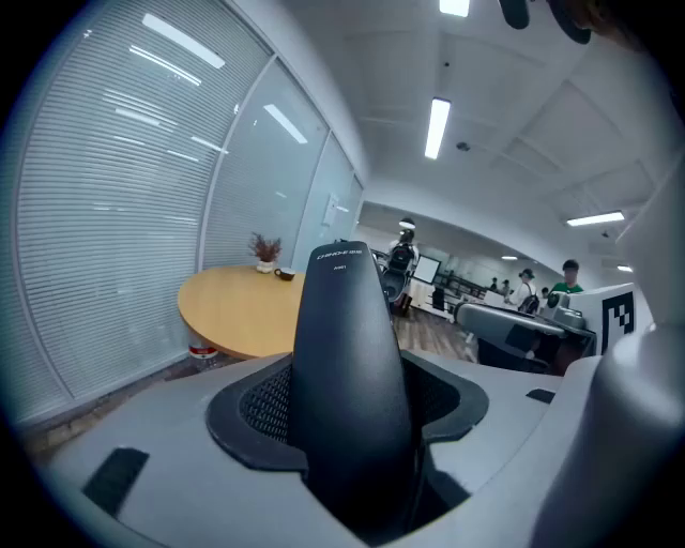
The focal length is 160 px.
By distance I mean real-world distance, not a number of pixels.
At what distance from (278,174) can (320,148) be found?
2.392 ft

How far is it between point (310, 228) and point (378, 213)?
3370mm

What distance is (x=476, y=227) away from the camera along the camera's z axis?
2761 mm

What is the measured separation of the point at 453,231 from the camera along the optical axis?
367.6cm

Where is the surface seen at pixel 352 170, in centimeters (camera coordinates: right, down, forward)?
(12.3, -177.0, 253.3)

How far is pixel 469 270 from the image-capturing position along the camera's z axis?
365.4 centimetres

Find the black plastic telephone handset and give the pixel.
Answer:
[348, 384]

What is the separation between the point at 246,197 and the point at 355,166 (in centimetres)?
216.7

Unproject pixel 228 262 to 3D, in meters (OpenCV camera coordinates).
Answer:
(-0.887, -0.075, 1.071)

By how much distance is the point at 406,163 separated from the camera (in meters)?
3.038

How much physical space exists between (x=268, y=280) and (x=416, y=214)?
130.21 inches

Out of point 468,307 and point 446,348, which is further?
point 446,348

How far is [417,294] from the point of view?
8.418ft

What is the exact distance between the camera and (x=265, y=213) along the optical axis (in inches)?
49.62

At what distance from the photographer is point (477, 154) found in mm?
2160

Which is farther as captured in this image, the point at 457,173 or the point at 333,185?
the point at 457,173

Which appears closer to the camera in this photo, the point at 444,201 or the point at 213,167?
the point at 213,167

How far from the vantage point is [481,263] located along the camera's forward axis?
3523 mm
